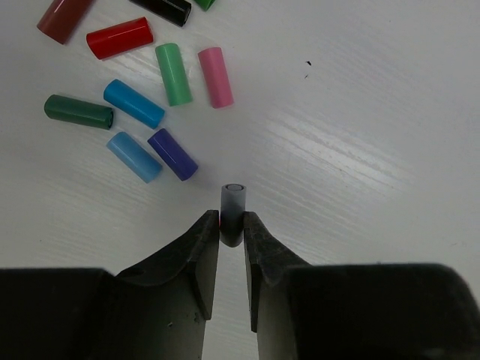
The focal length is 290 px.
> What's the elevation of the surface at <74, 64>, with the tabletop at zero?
0.0 inches
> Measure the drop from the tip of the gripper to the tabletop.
1.3 inches
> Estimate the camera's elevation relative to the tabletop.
6.7 inches
